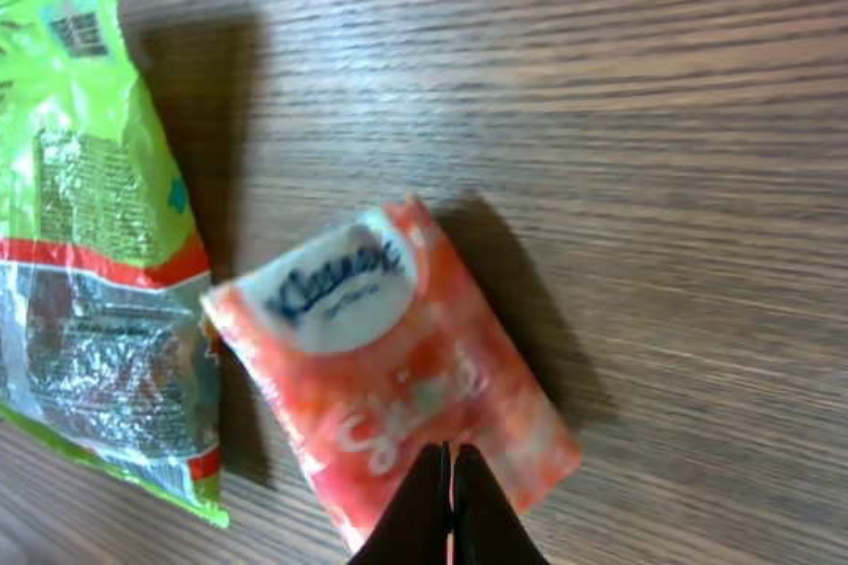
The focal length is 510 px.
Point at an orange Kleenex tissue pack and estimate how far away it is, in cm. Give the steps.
Location: (358, 327)
Opposite edges: (292, 446), (497, 322)
Size in pixels = sqrt((497 - 292)^2 + (446 - 322)^2) = 240 px
Actual size: about 5.3 cm
Distance from the camera = focal length * actual size / size in pixels = 510 * 5.3 / 240 = 11.3 cm
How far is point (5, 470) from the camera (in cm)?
31.2
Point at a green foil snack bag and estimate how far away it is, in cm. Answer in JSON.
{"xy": [84, 331], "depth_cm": 17.6}
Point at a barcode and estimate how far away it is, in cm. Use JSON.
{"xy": [76, 30], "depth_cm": 14.3}
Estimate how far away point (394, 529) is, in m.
0.062
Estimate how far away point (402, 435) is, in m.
0.111
